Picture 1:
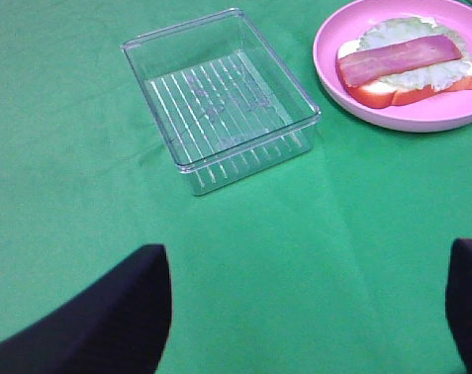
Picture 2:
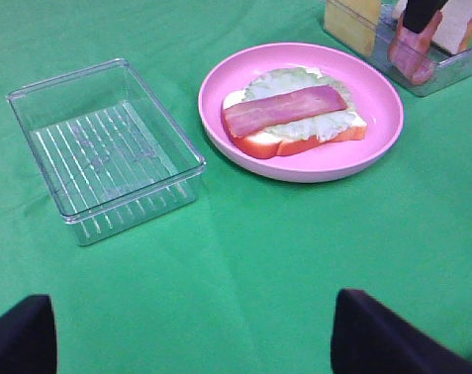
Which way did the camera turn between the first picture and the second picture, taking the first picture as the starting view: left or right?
Right
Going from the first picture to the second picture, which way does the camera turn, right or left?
Right
